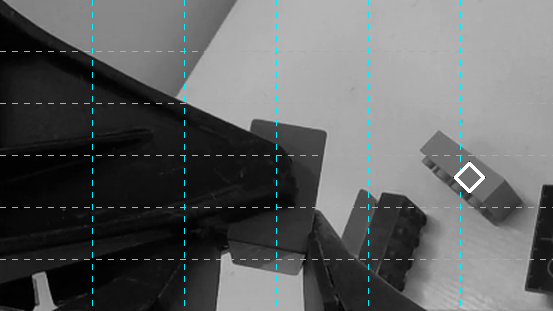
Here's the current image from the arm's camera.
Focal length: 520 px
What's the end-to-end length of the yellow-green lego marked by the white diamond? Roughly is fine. Roughly 0.07 meters.
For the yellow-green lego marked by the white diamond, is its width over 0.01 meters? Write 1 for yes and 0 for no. 1
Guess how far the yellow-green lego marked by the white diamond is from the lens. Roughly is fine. Roughly 0.32 meters.
